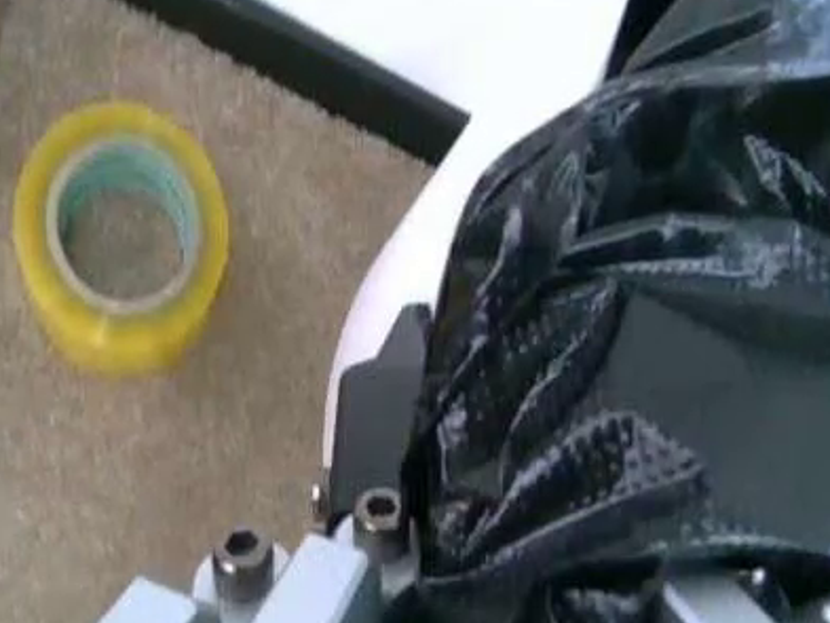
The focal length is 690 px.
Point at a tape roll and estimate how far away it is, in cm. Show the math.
Position in the image: (115, 144)
Opposite edges: (13, 237), (229, 237)
Size in the image = 229 - 13 = 216 px
True size ≈ 12.1 cm
Distance = focal length · true size / size in the image = 690 · 12.1 / 216 = 38.7 cm
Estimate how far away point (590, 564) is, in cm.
8.2
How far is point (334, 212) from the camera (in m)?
0.508
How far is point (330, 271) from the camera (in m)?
0.497
